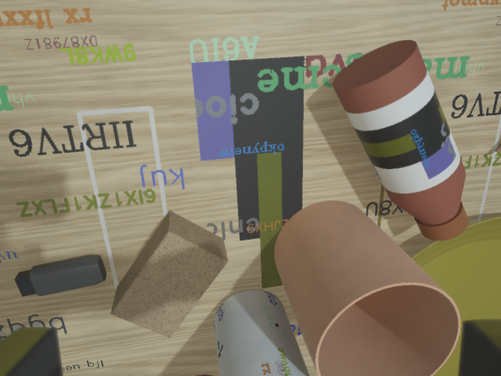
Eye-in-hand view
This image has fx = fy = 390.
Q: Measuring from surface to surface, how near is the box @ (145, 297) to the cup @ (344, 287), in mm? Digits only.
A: 36
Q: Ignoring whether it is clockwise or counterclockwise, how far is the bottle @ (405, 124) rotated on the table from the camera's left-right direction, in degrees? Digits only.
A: 58
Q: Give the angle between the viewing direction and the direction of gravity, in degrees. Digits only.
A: 25
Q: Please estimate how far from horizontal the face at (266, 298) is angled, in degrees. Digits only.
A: 90
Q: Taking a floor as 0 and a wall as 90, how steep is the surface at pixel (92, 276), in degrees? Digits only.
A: 5
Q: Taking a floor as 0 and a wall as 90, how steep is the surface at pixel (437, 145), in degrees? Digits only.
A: 14
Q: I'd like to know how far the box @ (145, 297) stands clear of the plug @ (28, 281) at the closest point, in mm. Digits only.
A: 10
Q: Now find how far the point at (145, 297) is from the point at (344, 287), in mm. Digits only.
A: 120
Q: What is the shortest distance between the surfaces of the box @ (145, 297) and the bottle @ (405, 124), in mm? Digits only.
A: 105
